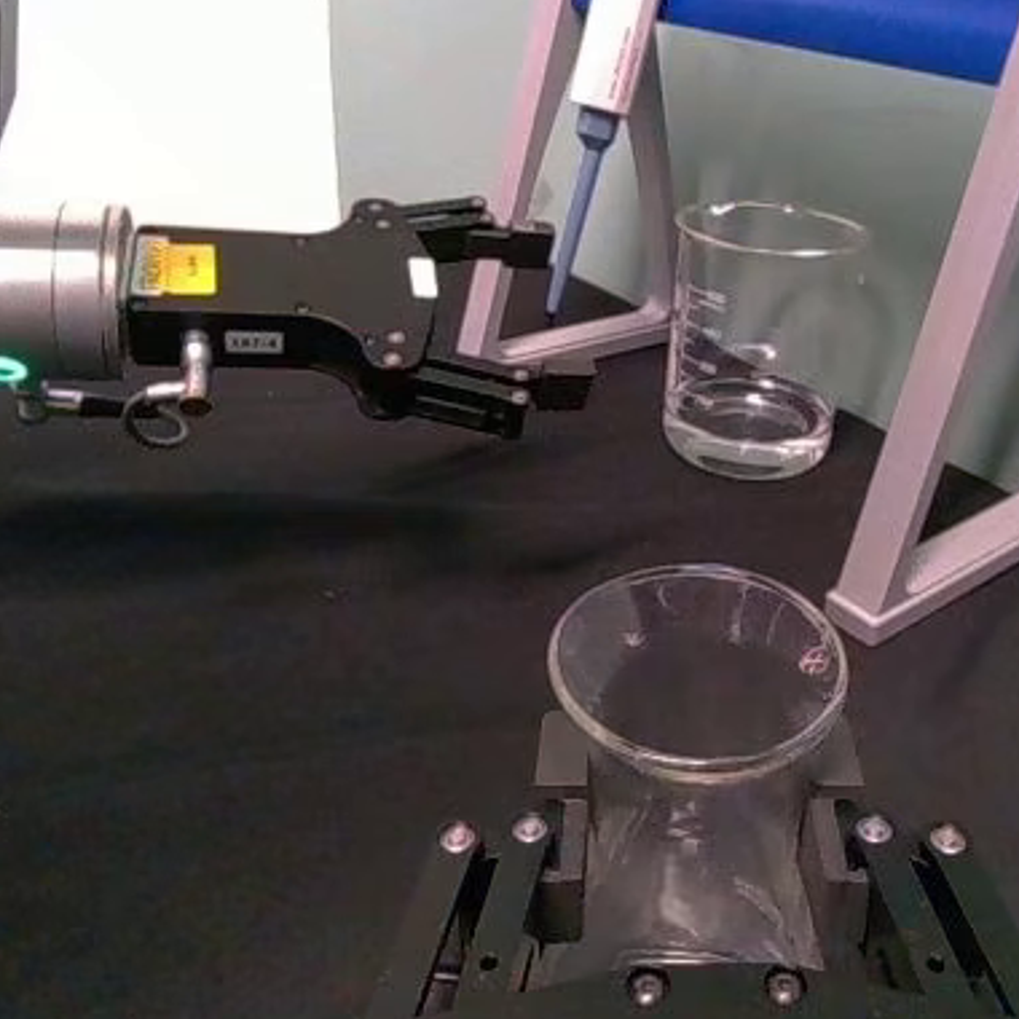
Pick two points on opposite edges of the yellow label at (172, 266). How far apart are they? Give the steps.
True span ≈ 2.1 cm
Edge pixels: (146, 266), (215, 266)
Span in the image = 215 - 146 = 69 px
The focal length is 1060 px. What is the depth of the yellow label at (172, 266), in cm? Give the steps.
Distance = focal length × true span / span in the image = 1060 × 2.1 / 69 = 32.3 cm
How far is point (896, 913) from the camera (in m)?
0.126
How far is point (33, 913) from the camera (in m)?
0.272
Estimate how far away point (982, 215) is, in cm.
36.5
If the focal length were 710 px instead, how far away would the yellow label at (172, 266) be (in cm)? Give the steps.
Distance = focal length × true span / span in the image = 710 × 2.1 / 69 = 21.6 cm
